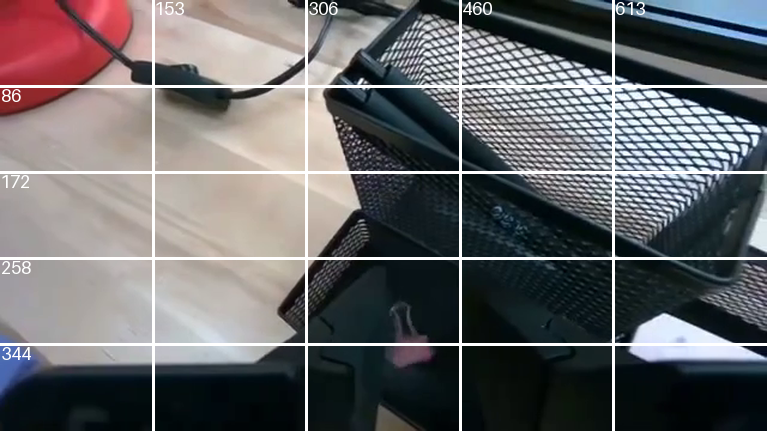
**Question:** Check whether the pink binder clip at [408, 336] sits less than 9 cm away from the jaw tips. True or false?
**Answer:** True.

